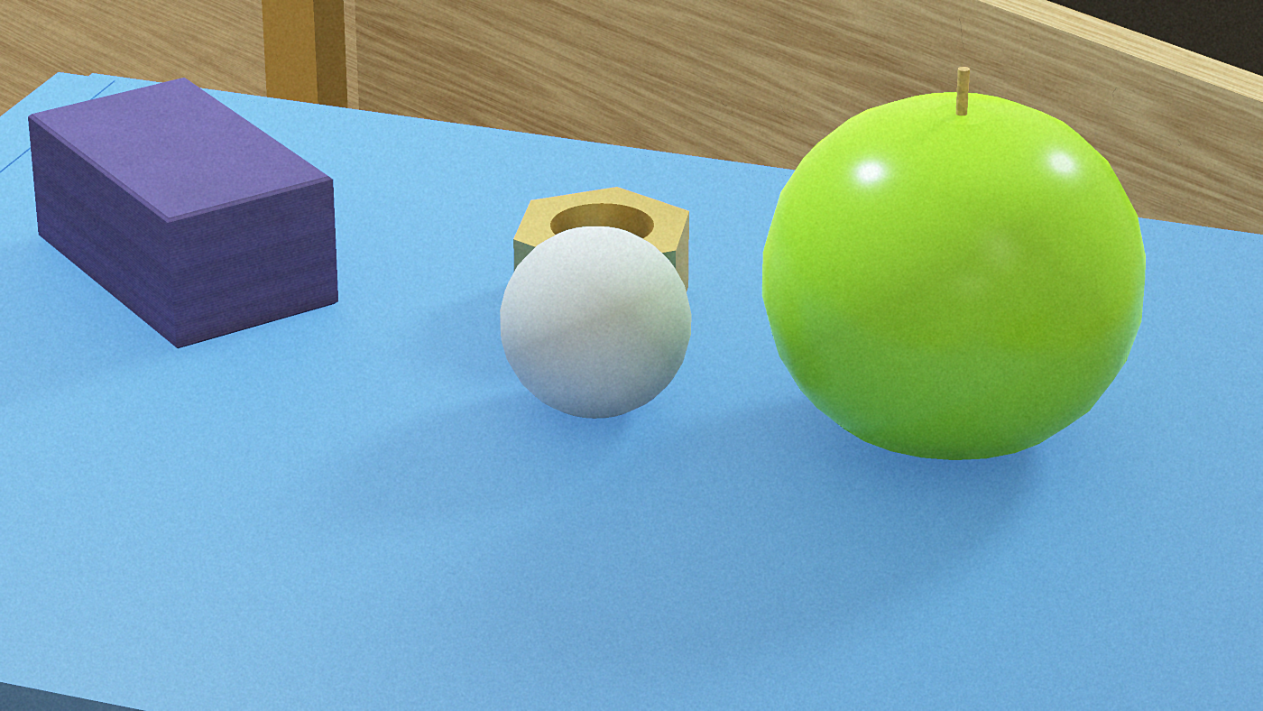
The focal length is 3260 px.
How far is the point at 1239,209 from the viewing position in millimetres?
1234

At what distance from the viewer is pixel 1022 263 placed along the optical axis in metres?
0.667

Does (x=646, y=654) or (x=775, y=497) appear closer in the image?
(x=646, y=654)

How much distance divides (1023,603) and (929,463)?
0.060m

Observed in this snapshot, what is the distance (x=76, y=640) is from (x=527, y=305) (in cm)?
12.7

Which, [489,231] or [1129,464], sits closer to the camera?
[1129,464]

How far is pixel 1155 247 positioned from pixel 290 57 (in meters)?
2.018

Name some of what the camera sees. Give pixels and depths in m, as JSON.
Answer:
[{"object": "box", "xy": [184, 210], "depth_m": 0.747}]

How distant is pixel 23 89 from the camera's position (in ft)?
14.626

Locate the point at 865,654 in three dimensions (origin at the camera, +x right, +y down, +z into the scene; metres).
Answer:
(0.046, 0.059, 0.642)

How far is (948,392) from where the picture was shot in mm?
674

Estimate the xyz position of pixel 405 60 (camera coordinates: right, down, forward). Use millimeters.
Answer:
(-111, -145, 1605)

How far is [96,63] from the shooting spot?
4542mm

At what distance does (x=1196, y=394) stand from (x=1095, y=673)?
4.80 inches

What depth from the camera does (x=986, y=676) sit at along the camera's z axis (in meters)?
0.635

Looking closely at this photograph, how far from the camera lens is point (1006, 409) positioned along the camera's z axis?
678 mm

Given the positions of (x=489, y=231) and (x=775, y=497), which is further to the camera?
(x=489, y=231)

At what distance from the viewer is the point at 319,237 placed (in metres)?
0.769
